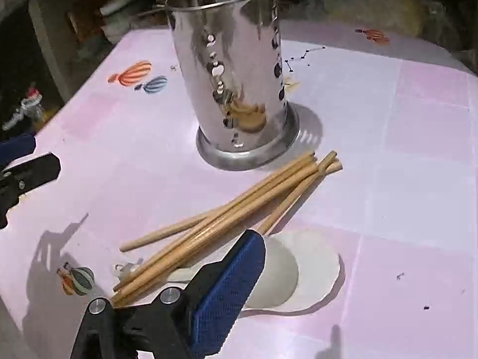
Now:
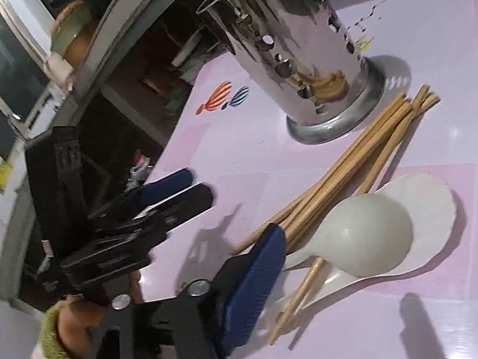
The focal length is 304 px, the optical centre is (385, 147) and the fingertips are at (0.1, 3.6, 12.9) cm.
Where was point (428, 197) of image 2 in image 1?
[317, 253]
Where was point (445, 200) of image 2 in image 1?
[332, 259]
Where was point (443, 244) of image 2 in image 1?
[324, 295]
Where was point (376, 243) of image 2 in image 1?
[268, 281]
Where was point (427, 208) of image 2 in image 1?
[315, 262]
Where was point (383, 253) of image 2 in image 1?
[272, 291]
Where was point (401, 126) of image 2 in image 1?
[304, 183]
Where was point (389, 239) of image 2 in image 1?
[279, 281]
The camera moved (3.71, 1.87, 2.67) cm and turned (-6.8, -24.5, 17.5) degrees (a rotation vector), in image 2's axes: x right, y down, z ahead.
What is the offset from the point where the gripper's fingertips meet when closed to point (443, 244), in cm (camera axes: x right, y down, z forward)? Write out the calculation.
In image 1: (324, 295)
Lens distortion: too large to triangulate
Estimated depth ≈ 17.4 cm
Right of the camera ≈ 3.5 cm
Down from the camera ≈ 5.8 cm
From the fingertips = (right, down, depth) - fingertips = (3.5, 5.8, 17.4) - (0.1, 3.6, 12.9) = (3.4, 2.2, 4.5) cm
Between the fingers? no
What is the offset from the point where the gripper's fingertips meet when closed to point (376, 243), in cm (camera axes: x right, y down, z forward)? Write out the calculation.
In image 1: (268, 281)
Lens distortion: too large to triangulate
Estimated depth ≈ 18.4 cm
Right of the camera ≈ -0.5 cm
Down from the camera ≈ 6.0 cm
From the fingertips = (right, down, depth) - fingertips = (-0.5, 6.0, 18.4) - (0.1, 3.6, 12.9) = (-0.6, 2.4, 5.5) cm
Between the fingers? no
